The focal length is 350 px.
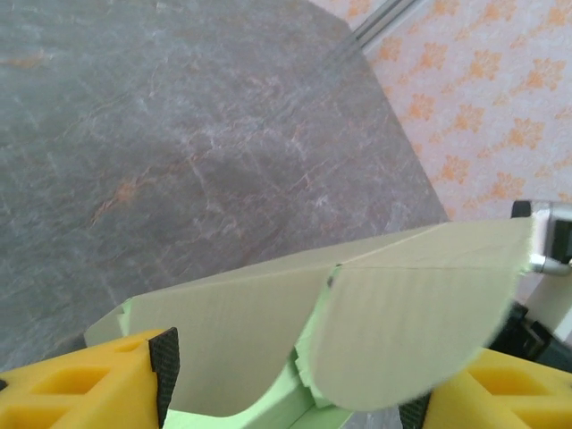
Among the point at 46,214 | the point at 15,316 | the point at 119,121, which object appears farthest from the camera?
the point at 119,121

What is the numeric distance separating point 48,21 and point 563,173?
26.79 inches

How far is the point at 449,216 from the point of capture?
670 millimetres

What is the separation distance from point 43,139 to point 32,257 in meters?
0.07

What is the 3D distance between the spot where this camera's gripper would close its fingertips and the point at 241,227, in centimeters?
19.4

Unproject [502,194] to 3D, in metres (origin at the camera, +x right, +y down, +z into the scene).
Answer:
(0.385, -0.036, 0.607)

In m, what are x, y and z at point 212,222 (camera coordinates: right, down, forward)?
(-0.052, 0.006, 0.265)

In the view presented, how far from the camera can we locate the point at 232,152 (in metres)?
0.31

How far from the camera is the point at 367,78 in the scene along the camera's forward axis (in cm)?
64.8

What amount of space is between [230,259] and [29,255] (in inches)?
4.88

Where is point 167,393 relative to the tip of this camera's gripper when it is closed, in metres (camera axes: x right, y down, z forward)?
(-0.030, 0.010, -0.007)

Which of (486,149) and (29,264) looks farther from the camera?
(486,149)

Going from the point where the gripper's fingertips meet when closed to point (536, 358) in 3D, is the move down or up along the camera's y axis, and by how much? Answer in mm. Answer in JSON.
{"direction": "down", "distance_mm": 36}

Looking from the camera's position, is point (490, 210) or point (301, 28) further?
point (490, 210)

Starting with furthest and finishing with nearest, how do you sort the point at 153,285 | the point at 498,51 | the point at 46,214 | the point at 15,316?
the point at 498,51 > the point at 153,285 > the point at 46,214 > the point at 15,316

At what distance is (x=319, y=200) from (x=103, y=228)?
22.3cm

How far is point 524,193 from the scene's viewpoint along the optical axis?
1.919 ft

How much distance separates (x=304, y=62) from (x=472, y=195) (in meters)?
0.39

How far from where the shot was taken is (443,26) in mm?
651

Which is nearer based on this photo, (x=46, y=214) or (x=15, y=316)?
(x=15, y=316)

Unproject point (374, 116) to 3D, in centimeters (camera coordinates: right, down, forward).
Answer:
(15.4, -16.5, 58.7)

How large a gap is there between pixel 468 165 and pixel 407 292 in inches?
26.06

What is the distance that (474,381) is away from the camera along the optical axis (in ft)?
0.21

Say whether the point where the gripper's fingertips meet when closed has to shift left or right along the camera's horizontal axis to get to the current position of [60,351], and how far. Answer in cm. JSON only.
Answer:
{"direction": "left", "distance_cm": 10.9}

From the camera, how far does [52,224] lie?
0.19 metres

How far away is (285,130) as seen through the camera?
386 millimetres

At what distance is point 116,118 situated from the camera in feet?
0.81
